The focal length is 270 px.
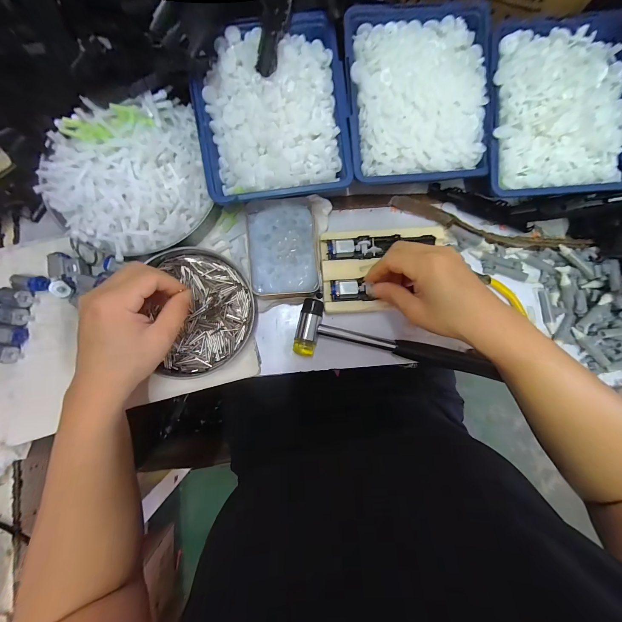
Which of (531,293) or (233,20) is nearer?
(233,20)

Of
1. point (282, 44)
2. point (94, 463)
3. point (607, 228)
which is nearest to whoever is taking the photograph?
point (94, 463)

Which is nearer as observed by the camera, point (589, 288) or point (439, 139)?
point (439, 139)

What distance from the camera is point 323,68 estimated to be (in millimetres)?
267

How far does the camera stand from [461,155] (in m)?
0.272

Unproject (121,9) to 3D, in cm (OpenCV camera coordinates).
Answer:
(-17.3, -27.6, 24.9)

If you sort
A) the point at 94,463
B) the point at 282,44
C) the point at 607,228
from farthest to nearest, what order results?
the point at 607,228, the point at 282,44, the point at 94,463

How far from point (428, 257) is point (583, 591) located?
0.309 meters

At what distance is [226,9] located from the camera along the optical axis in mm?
249

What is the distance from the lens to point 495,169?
0.890ft

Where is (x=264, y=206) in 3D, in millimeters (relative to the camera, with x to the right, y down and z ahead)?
(-51, -116, 302)

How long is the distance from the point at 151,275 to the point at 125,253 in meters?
0.075

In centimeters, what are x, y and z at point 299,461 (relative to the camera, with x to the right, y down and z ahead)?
(-1.6, 21.4, 38.5)

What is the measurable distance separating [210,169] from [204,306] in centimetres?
14.0

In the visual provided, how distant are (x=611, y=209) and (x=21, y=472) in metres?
0.675

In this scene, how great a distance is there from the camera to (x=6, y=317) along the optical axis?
283 mm

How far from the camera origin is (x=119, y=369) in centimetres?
20.5

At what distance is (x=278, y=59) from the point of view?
253mm

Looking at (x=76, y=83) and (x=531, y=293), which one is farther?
(x=531, y=293)

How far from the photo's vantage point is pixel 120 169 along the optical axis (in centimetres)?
25.0

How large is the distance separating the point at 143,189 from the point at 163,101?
0.090 m

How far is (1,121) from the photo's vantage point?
11.72 inches

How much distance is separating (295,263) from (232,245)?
7.8 cm
